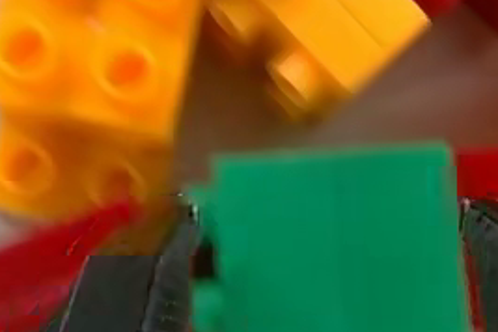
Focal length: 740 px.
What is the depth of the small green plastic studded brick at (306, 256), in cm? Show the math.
Physical size: about 3.6 cm
Edges: (215, 262), (462, 246)
Size in the image = sqrt((462 - 215)^2 + (262 - 246)^2) = 248 px
Distance from the camera = focal length * physical size / size in the image = 740 * 3.6 / 248 = 10.7 cm
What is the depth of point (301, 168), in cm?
10.7
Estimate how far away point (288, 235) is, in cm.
10.6
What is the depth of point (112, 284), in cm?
7.3
